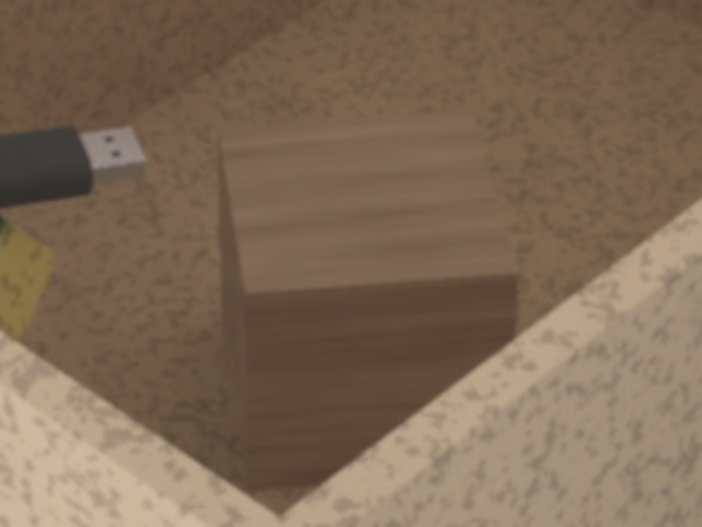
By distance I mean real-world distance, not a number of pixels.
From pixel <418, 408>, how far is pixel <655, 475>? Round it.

0.24 metres.

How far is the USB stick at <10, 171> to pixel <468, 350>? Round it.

0.13 metres.

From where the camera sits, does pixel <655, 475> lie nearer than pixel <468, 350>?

Yes.

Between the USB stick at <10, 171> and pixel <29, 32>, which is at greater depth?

Pixel <29, 32>.

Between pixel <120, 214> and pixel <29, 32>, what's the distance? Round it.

0.06 metres.

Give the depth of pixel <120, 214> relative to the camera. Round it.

0.79 metres.

